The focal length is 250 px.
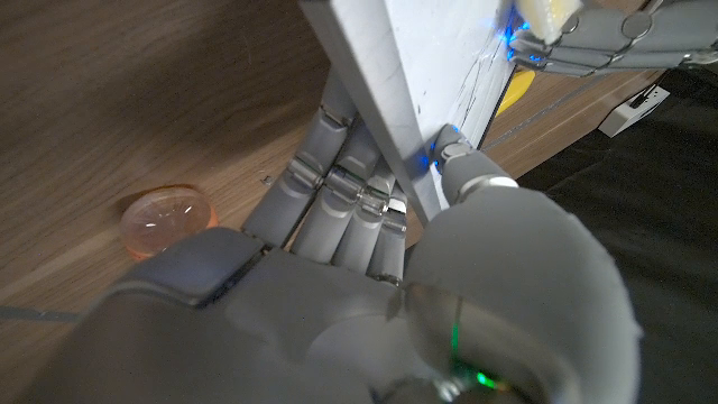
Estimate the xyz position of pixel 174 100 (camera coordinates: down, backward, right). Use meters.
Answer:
(-0.074, -0.180, -0.137)

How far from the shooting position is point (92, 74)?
151 mm

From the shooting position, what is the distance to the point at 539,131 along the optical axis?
0.574 m

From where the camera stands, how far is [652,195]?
0.633 metres

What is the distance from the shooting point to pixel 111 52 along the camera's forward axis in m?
0.148

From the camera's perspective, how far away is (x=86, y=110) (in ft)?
0.529

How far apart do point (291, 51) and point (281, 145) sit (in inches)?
3.29

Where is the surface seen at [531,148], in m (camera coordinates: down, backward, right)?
(-0.143, -0.620, 0.417)

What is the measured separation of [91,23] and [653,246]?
3.151 feet

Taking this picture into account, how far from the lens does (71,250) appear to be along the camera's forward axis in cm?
22.4

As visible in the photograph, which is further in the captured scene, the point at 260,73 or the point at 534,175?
the point at 534,175

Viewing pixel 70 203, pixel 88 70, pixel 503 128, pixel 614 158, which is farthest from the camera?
pixel 614 158

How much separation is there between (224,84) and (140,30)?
5.0cm

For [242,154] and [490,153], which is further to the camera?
[490,153]

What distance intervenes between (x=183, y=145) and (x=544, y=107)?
0.598 m

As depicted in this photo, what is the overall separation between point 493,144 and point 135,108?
1.756ft

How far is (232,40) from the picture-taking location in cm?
17.2

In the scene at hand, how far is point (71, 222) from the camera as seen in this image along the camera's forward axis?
0.678ft

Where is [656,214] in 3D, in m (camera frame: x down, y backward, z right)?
(0.009, -0.612, 0.720)

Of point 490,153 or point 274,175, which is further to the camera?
point 490,153

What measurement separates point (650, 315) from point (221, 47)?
850mm

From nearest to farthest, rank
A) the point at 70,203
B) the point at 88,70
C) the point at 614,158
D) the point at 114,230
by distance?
the point at 88,70
the point at 70,203
the point at 114,230
the point at 614,158

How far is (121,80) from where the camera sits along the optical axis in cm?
15.9
